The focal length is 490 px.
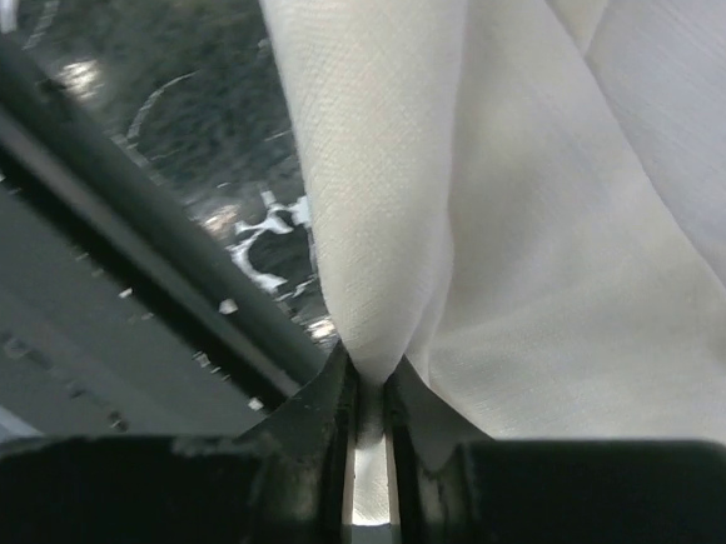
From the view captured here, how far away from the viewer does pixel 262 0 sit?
0.106 metres

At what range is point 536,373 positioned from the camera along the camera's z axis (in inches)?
5.77

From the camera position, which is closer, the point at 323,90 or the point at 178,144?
the point at 323,90

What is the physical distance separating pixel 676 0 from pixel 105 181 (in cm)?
15.0

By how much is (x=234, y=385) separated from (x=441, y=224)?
0.361 ft

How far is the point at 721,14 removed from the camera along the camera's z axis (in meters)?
0.091

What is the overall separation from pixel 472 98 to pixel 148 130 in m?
0.083

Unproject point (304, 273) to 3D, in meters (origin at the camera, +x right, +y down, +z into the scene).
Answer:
(-0.017, 0.000, 0.148)

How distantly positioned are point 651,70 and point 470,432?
0.267 feet

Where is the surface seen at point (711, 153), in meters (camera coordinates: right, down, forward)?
(0.076, -0.026, 0.105)

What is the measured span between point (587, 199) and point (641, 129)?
1.8 cm

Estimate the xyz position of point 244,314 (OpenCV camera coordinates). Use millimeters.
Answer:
(-40, 15, 168)

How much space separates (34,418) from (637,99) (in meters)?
0.261

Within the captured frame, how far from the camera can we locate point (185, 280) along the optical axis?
16.6cm

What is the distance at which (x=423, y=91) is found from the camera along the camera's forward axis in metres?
0.099

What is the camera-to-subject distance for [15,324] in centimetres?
18.5

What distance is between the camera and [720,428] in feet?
0.487

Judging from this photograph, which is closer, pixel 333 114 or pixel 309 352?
pixel 333 114

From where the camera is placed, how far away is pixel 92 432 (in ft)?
0.721

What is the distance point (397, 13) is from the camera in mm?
92

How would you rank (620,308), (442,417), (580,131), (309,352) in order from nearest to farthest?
(442,417) → (580,131) → (620,308) → (309,352)

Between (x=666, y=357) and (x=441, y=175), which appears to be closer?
(x=441, y=175)

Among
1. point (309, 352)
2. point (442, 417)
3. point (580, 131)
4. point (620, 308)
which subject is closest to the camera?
point (442, 417)
